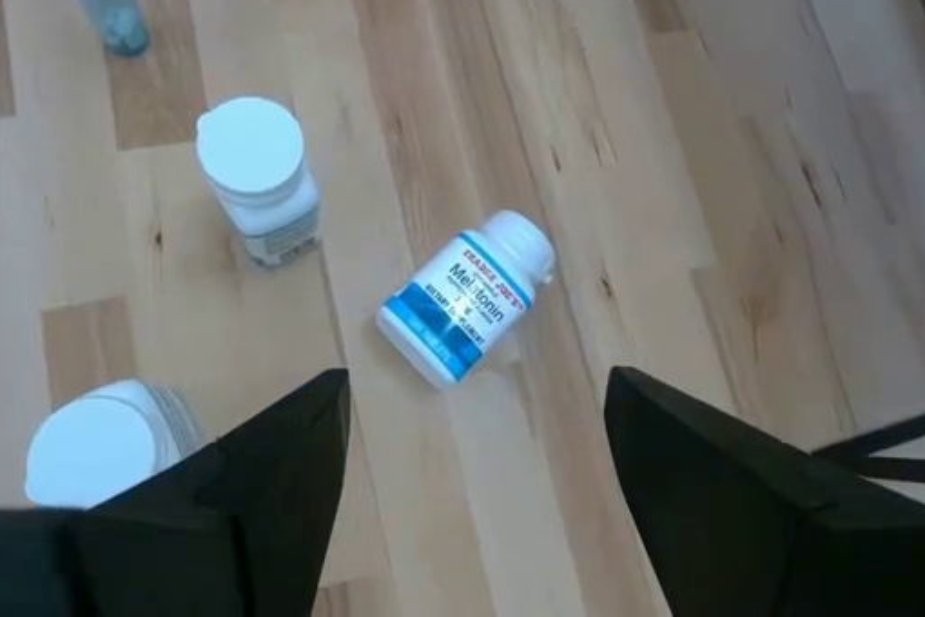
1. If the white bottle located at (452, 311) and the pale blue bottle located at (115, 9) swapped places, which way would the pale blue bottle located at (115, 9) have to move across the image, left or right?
right
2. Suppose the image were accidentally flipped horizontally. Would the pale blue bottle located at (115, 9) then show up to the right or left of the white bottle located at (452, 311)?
right
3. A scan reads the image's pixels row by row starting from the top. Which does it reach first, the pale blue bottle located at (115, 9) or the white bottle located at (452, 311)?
the pale blue bottle
